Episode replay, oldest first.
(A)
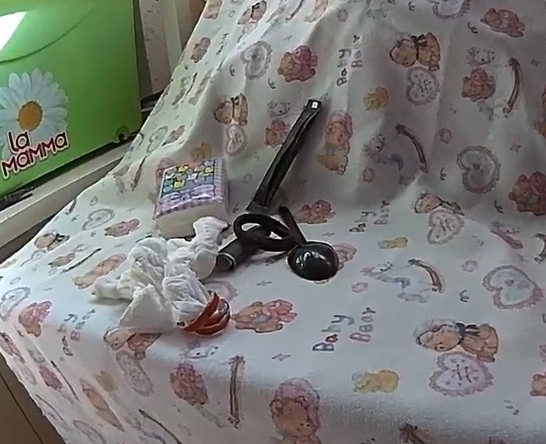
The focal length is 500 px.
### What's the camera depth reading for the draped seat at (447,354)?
0.20m.

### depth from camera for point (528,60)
0.31m.

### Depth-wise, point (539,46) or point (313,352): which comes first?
Point (313,352).

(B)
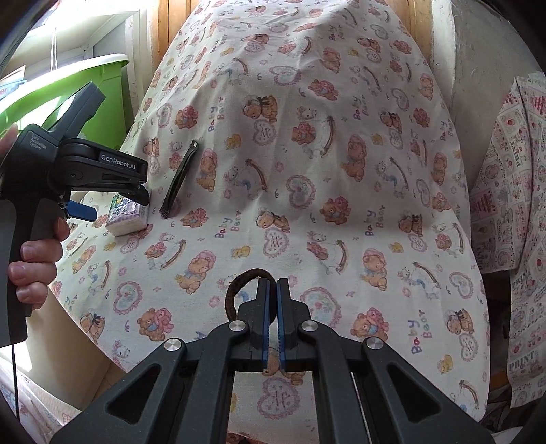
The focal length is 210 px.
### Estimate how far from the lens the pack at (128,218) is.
0.20m.

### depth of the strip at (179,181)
0.23m.

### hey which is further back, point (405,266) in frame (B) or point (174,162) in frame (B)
Point (174,162) in frame (B).

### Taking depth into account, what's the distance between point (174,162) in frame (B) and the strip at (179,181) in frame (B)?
0.04m.

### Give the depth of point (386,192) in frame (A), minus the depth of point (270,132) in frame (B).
0.15m.

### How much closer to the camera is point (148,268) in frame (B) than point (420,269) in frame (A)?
0.09m.

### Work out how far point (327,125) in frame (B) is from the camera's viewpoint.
0.18m.

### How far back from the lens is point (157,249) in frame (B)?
0.20m.

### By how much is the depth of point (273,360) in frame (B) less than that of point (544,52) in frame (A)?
0.19m.

